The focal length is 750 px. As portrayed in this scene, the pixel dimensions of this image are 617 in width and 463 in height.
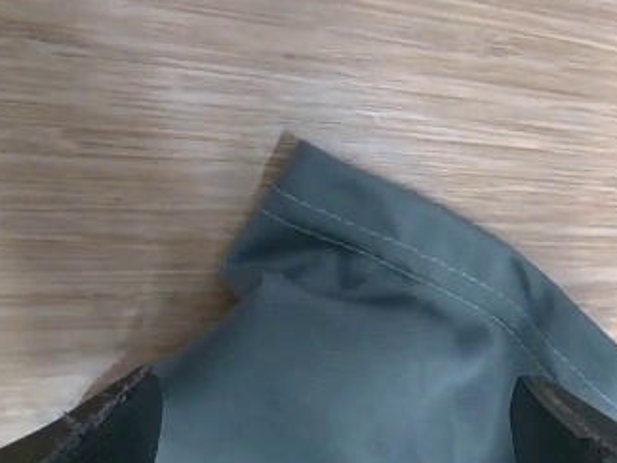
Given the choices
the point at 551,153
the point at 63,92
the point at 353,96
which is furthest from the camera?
the point at 551,153

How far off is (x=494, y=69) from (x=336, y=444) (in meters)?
0.10

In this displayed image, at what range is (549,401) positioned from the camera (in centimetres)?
12.0

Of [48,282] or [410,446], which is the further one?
[410,446]

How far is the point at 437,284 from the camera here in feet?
0.61

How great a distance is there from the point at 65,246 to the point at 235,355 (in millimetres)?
44

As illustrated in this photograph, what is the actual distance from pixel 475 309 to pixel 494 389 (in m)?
0.03

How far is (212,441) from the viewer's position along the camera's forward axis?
0.574 ft

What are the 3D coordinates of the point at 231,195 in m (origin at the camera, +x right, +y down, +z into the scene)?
(-0.016, -0.007, 0.162)

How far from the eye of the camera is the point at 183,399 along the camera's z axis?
16.8 cm

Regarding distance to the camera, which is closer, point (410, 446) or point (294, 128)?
point (294, 128)

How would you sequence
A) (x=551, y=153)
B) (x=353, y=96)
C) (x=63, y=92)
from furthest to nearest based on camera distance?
1. (x=551, y=153)
2. (x=353, y=96)
3. (x=63, y=92)

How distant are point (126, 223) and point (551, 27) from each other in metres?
0.11

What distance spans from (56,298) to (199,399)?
0.04 metres

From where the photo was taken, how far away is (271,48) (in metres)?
0.16

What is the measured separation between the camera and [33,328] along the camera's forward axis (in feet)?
0.51

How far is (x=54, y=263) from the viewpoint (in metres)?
0.15

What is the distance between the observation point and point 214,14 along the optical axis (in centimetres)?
15.1

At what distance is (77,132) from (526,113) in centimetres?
10.5

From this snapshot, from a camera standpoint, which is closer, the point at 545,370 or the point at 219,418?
the point at 219,418

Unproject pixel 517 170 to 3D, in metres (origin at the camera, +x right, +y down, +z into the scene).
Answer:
(0.053, -0.015, 0.187)

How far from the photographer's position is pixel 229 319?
0.17 meters

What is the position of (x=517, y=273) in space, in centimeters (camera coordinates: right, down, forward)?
(5.5, 1.1, 19.5)
